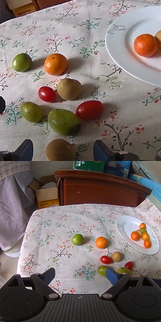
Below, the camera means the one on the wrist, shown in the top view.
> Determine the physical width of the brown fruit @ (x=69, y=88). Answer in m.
I'd put it at 0.031m.
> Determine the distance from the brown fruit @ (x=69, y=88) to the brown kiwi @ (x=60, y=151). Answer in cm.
Straight line: 8.2cm.
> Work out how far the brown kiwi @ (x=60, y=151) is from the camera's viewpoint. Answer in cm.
Roughly 17.0cm from the viewpoint.
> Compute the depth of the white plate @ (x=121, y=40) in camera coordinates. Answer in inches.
Around 10.4in.
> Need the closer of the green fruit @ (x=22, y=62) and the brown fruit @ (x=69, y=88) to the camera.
The brown fruit is nearer the lens.
